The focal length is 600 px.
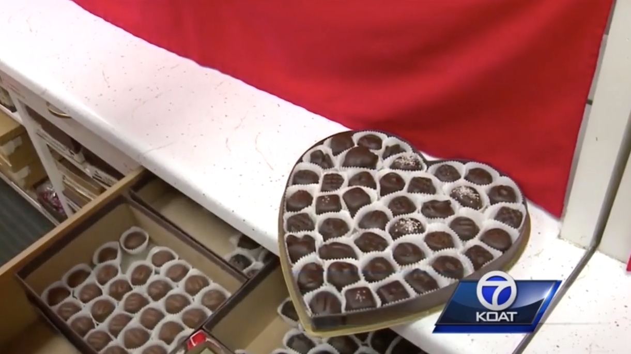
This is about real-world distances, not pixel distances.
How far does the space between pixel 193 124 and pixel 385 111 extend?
0.33m

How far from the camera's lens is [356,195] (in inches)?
32.4

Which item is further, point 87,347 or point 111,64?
point 111,64

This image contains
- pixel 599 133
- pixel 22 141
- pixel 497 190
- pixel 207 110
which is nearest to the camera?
pixel 599 133

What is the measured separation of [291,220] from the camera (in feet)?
2.67

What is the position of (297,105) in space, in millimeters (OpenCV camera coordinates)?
(-31, -124, 1044)

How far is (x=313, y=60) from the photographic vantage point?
0.97 m

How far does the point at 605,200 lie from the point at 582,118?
4.1 inches

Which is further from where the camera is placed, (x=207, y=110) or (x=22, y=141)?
(x=22, y=141)

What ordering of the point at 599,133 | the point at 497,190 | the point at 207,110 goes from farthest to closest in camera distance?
the point at 207,110 → the point at 497,190 → the point at 599,133

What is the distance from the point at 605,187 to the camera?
72 centimetres

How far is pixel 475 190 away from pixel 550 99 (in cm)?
15

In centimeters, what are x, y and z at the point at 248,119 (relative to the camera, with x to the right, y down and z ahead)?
(-11, -10, 103)

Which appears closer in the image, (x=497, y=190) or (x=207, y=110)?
(x=497, y=190)

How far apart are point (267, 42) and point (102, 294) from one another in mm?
511

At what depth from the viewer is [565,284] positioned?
76 cm

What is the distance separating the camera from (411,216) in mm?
795

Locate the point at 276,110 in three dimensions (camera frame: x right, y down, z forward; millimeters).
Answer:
(-67, -115, 1041)

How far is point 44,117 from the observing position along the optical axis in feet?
4.38

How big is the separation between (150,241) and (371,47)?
0.53 meters

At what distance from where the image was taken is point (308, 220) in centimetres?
81

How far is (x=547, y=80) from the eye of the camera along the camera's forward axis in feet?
2.39

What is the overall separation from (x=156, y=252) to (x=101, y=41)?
1.57 ft
